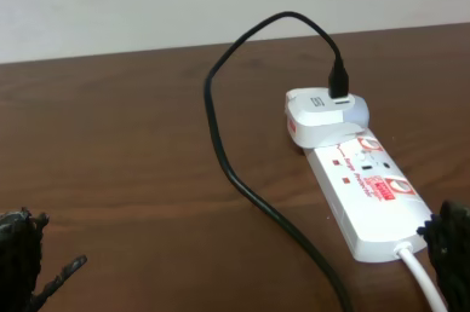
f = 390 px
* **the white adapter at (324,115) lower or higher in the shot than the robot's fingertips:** higher
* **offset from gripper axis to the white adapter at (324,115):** 8.4 cm right / 8.2 cm down
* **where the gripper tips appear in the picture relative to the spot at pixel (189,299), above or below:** above
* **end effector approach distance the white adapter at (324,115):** 23.5 cm
